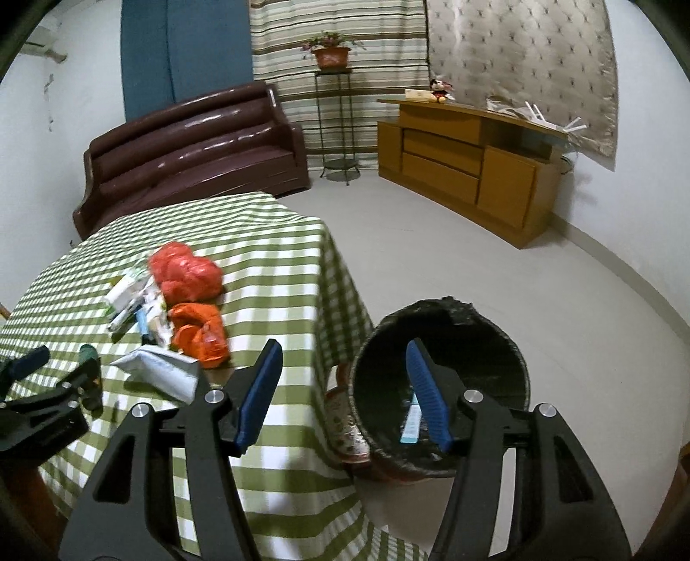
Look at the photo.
Taking depth into account, what's the distance between the point at (320, 184) and the bin at (509, 345)?

205.5 cm

Tell me the distance between the camera and the bin at (509, 345).

29.2 cm

What's the camera's distance to the point at (435, 109)?

129.2 cm

Tell me how far into the scene the point at (482, 235) sits, measured from the camera.

137.6 cm

Distance of the point at (272, 371) from camera < 5 cm?

Nope

Can you tell if the point at (320, 184) is more than 100 cm away from the camera?

Yep

From the camera's point of view, which is nearer: the point at (229, 334) or the point at (512, 291)?

The point at (229, 334)

If you measured straight from the point at (482, 235) to the point at (229, 334) with a ruler, what would you get?

150.4 cm

